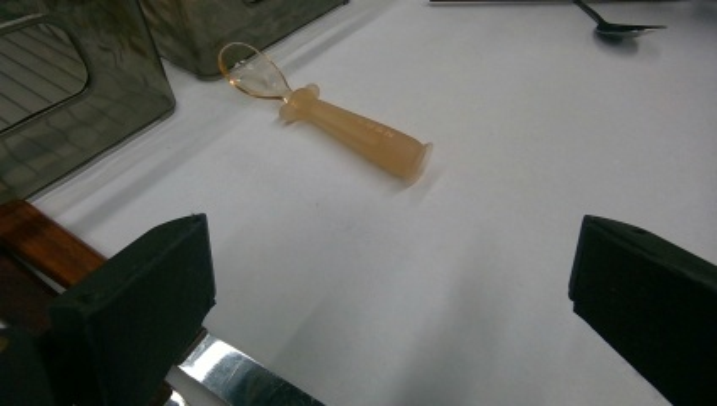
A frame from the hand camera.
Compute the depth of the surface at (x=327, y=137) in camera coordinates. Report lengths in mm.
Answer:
I'd estimate 188 mm.
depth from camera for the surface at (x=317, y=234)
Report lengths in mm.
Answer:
The surface at (x=317, y=234) sits about 152 mm away.
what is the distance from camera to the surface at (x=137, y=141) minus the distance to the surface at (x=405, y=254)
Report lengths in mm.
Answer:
About 29 mm further away.
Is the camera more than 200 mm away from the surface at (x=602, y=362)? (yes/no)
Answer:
No
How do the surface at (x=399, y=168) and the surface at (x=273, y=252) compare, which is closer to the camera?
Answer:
I'd say the surface at (x=273, y=252).
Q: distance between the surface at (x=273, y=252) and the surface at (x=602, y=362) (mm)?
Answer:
It comes to 125 mm.
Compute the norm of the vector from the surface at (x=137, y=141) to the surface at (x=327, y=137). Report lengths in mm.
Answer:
I'd say 92 mm.
